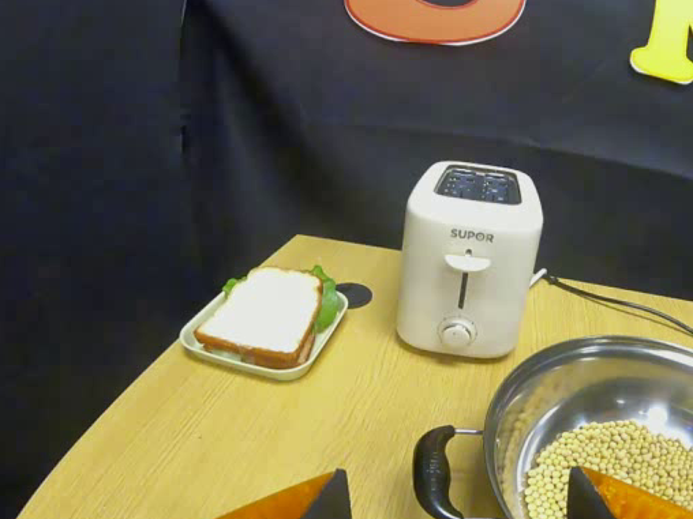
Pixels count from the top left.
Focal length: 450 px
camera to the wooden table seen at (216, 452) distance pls Approximately 11.5 inches.
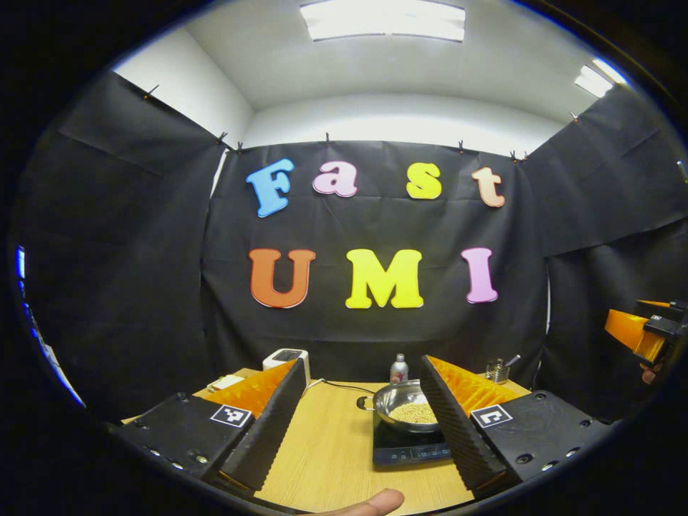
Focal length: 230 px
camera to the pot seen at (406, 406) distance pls Approximately 18.6 inches.
